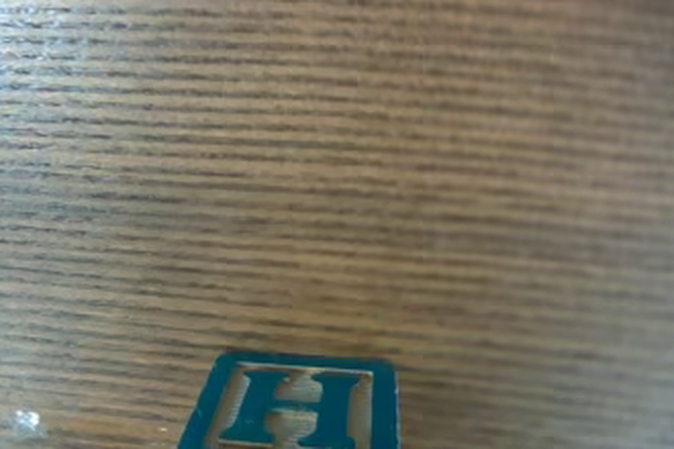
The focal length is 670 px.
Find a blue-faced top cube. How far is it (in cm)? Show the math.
Pixel: (295, 415)
Edge pixels: (194, 412), (396, 418)
Span in the image = √((396 − 194)² + (418 − 412)²) = 202 px
Physical span ≈ 2.9 cm
Depth = focal length × physical span ÷ span in the image = 670 × 2.9 ÷ 202 = 9.6 cm
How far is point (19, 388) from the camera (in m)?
0.121
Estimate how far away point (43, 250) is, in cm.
11.0
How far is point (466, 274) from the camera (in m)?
0.104
